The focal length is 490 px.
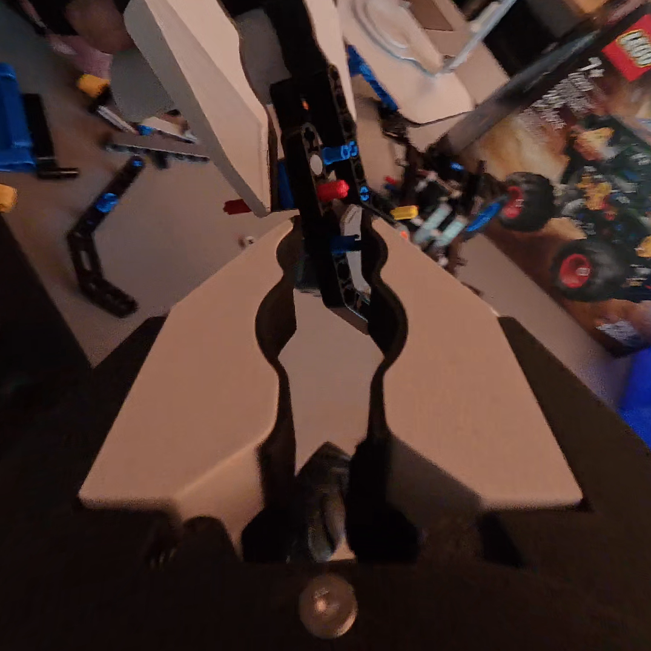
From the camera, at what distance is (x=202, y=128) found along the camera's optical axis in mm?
130

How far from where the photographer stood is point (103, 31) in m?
0.14

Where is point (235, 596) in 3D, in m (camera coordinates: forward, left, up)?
(0.054, 0.009, -0.027)

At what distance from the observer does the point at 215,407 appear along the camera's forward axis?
7.7cm

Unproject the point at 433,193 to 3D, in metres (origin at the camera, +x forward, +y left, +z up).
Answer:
(0.330, -0.075, 0.095)

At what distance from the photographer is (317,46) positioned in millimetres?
153

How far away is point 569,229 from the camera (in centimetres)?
39.1

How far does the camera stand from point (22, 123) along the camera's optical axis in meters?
0.21

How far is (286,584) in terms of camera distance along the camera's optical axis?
55mm

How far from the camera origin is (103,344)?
7.98 inches

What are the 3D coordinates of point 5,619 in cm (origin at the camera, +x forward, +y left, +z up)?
(5.6, 3.4, -3.0)

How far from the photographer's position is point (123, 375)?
8.2 centimetres

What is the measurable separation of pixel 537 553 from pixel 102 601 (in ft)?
0.16
